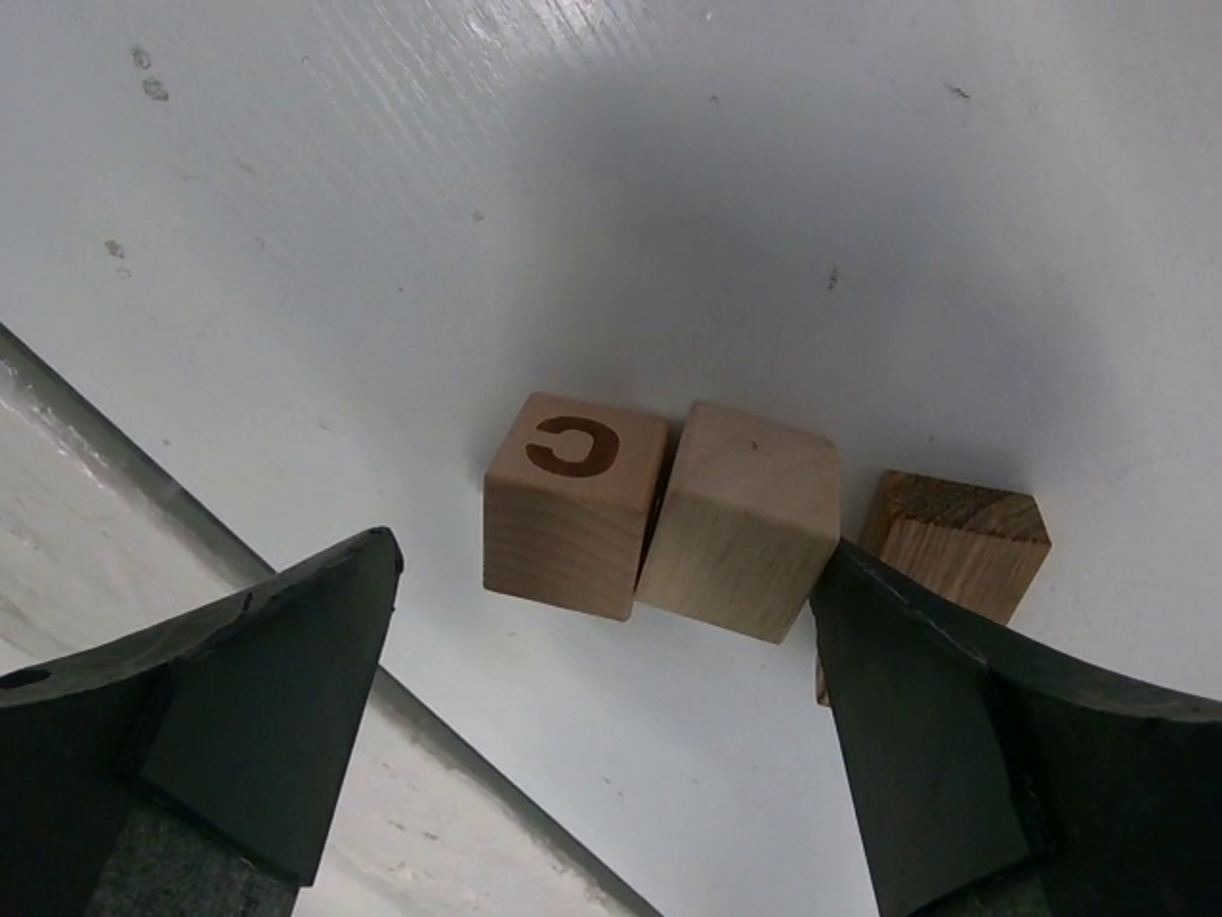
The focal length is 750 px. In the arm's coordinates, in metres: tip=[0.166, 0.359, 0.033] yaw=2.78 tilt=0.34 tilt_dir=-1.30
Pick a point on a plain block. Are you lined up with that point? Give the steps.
Plain block: at (749, 524)
Going straight down, the gripper lands at: (599, 547)
Error right in the image ≈ 0.028 m
Error up in the image ≈ 0.016 m
Image right, in the arm's axes = (cos(yaw), sin(yaw)) = (cos(2.78), sin(2.78)) = (-0.935, 0.354)
Image up, in the arm's axes = (-sin(yaw), cos(yaw)) = (-0.354, -0.935)
Move = error right × image right + error up × image up = 0.028 × (-0.935, 0.354) + 0.016 × (-0.354, -0.935) = (-0.032, -0.005) m
New position = tip + move = (0.166, 0.359) + (-0.032, -0.005) = (0.134, 0.354) m
Length of the move = √((-0.032)² + (-0.005)²) = 0.032 m
Lined up (within 0.02 m)? 0.032 ≥ 0.02, so no
